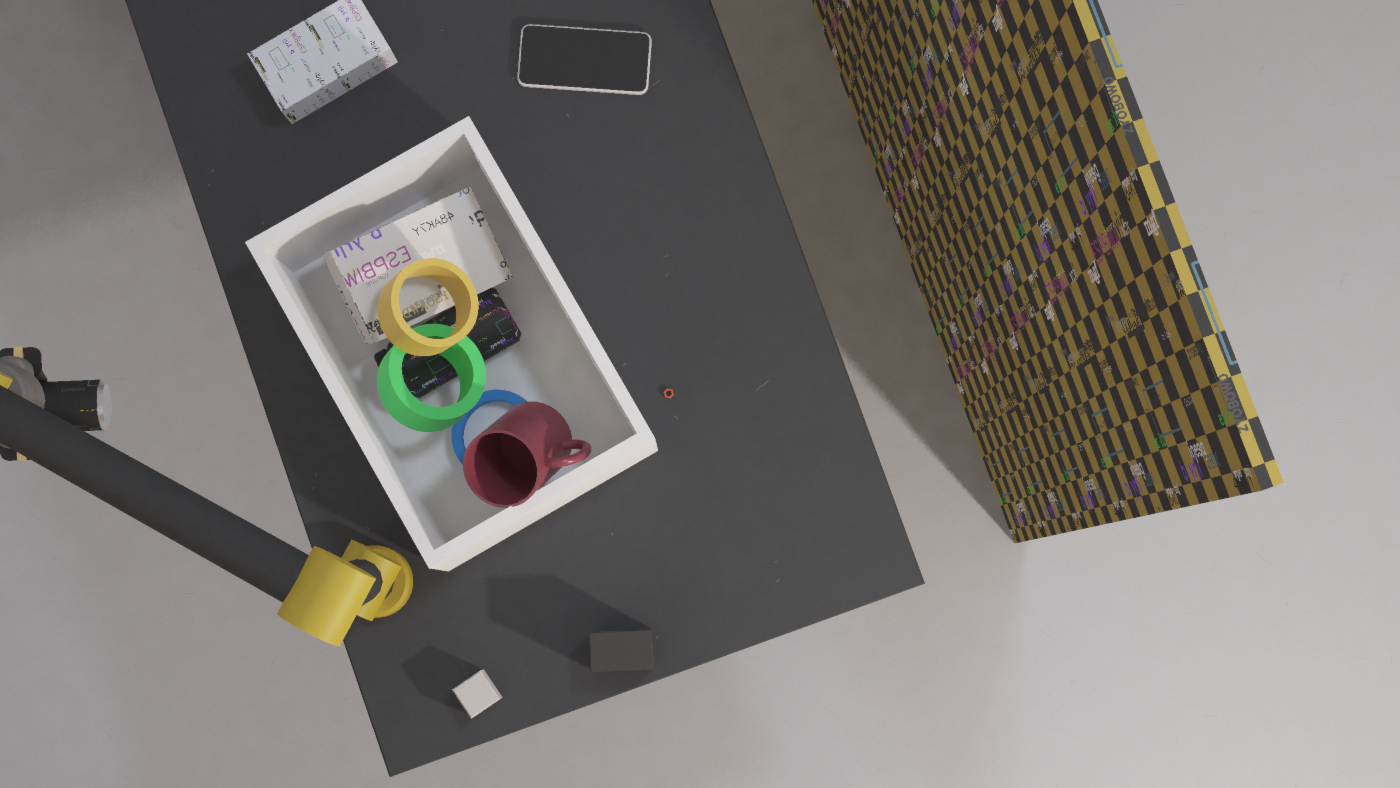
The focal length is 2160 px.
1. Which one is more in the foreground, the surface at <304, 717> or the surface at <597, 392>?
the surface at <597, 392>
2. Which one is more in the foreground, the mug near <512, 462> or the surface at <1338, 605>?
the mug near <512, 462>
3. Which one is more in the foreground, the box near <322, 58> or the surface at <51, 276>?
the box near <322, 58>
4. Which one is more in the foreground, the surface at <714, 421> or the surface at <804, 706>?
the surface at <714, 421>
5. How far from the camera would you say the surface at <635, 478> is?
about 2.33 metres
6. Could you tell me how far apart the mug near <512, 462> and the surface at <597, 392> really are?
about 0.14 metres
